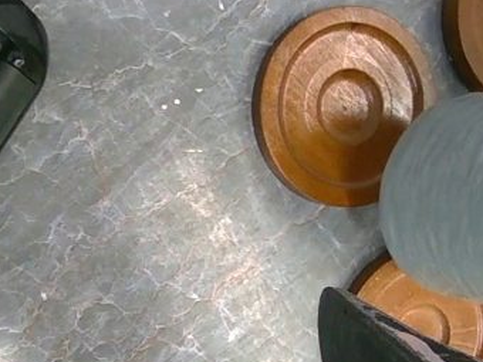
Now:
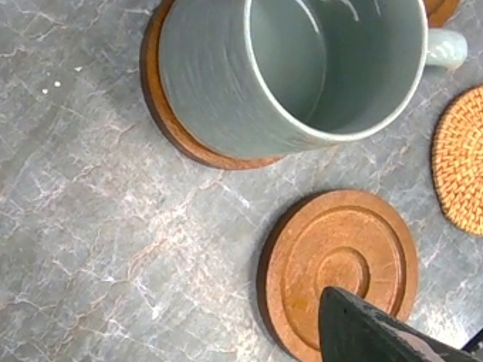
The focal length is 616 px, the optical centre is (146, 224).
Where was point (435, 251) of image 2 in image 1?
out of view
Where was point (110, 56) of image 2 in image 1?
[230, 82]
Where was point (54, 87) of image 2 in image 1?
[173, 104]
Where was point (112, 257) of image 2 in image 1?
[200, 276]
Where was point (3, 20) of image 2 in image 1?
[137, 34]
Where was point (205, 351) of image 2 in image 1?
out of view
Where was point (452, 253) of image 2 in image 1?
out of view
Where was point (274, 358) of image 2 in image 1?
out of view
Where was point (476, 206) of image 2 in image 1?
out of view
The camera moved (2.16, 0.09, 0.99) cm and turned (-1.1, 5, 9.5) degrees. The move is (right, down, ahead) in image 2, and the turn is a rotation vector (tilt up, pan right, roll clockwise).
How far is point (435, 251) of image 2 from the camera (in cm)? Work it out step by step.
In image 1: out of view, so can't triangulate
Depth by eye ≈ 40.2 cm
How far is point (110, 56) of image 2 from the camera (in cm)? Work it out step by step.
In image 1: (230, 82)
Lens distortion: small
Without the rotation = (230, 82) rotated by (1.1, -5, -9.5) degrees = (151, 63)
Parallax in x = 151 - 110 = 41 px
Pixels from centre = 151 - 146 = 5 px
Depth = (focal length × move right - pixels from centre × move ahead) / parallax = (616 × 2.16 - 5 × 0.99) / 41 = (1330.56 - 4.95) / 41 = 1325.61 / 41 = 32.3 cm
